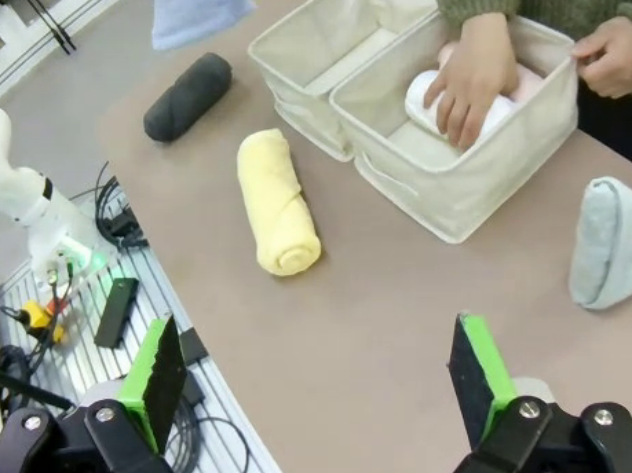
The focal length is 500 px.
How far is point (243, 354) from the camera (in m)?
0.635
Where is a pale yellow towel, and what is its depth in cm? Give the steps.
Location: (288, 246)
Endpoints: (246, 210), (300, 197)
Span in the image = sqrt((300 - 246)**2 + (210 - 197)**2) = 56 px
Physical span ~ 7.7 cm
Depth = focal length * physical span / span in the image = 500 * 7.7 / 56 = 68.8 cm
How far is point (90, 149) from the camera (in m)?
2.653
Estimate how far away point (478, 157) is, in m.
0.525
